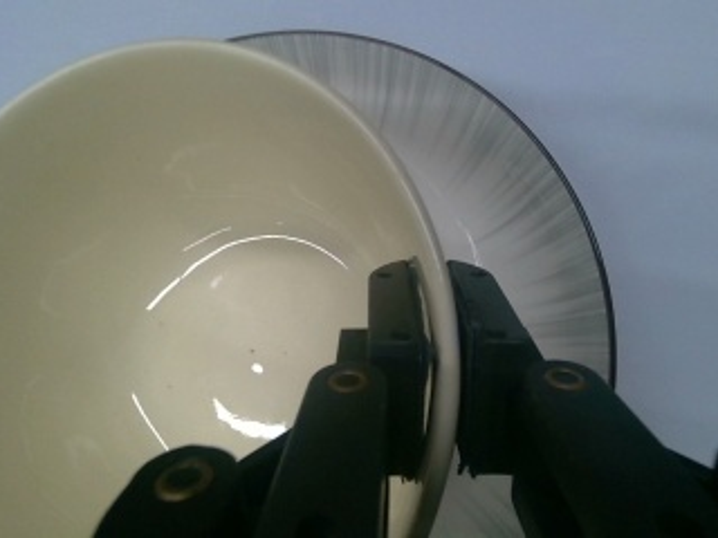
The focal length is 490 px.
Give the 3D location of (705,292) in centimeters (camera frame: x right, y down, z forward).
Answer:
(10.7, 0.7, 14.4)

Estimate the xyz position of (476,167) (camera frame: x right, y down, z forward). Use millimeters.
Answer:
(34, -29, 139)

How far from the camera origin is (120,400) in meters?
0.161

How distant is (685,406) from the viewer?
0.458ft

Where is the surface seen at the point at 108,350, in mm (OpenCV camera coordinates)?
(-82, 27, 165)

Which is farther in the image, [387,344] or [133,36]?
[133,36]

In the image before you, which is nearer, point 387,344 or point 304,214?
point 387,344

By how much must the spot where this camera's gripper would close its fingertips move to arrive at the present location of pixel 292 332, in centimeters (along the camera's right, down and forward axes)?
(-3.6, 1.4, 4.9)

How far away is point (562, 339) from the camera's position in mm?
131

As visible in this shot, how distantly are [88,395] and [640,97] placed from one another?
8.07 inches

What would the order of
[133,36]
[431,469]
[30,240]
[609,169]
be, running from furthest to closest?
[133,36], [609,169], [30,240], [431,469]

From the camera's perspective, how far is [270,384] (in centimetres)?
15.9

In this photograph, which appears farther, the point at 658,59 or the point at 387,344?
the point at 658,59

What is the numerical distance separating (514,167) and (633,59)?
0.241 ft

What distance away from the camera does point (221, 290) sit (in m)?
0.167

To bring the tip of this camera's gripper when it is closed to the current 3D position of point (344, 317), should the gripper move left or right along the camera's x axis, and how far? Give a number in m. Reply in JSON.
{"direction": "left", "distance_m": 0.019}

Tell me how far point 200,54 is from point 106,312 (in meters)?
0.101

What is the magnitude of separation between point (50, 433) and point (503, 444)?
0.135m

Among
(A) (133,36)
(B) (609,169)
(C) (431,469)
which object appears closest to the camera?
(C) (431,469)

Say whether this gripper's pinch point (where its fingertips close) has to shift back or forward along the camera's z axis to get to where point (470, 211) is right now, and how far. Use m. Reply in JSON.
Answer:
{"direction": "forward", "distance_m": 0.031}

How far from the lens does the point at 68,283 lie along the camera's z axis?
154mm

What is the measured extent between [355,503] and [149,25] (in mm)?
213

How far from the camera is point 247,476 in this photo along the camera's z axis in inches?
2.41

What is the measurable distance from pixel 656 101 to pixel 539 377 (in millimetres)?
136

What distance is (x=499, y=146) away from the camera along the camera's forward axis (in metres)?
0.135

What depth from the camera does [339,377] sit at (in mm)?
72

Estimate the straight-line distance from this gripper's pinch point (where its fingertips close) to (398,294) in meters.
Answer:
0.027
